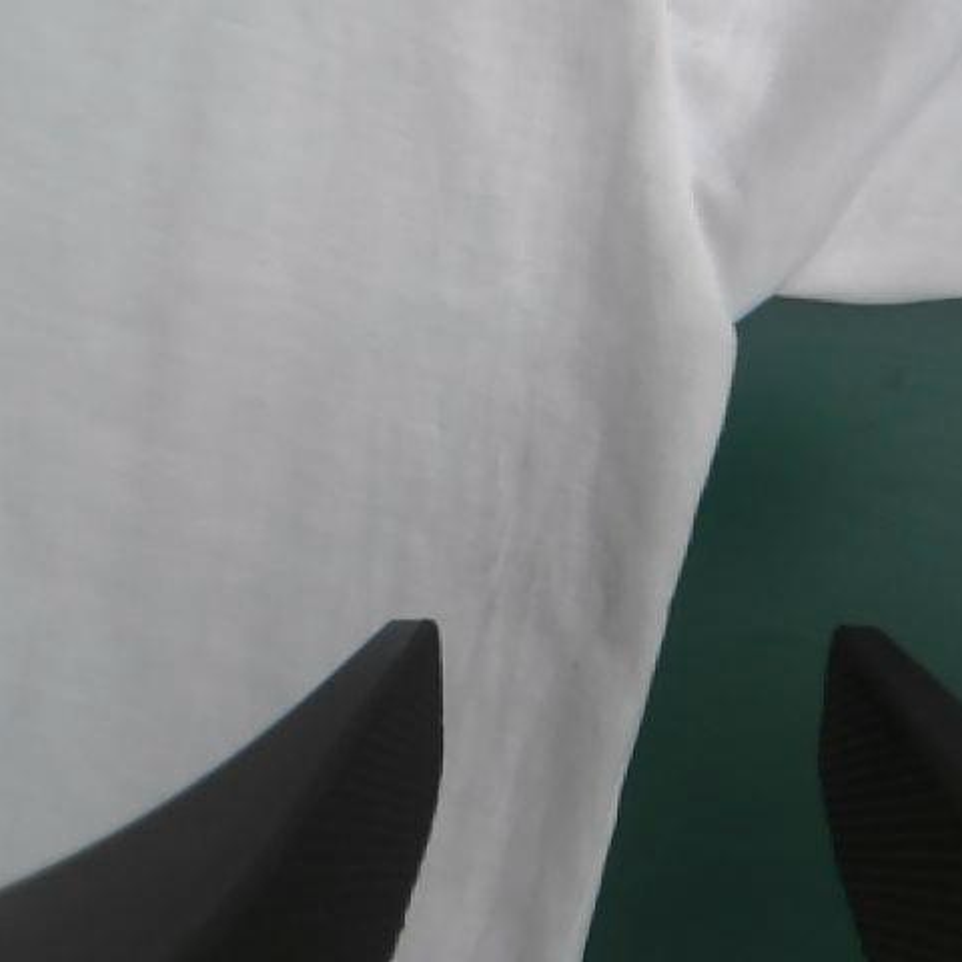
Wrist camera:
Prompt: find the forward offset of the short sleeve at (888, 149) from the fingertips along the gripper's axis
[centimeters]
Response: 8

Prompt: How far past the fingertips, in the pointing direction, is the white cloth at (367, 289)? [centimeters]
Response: 7

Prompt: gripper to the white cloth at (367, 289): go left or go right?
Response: left

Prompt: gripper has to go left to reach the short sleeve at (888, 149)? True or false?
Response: False

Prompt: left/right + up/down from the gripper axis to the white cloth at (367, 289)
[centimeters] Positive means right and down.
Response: (-5, -4)

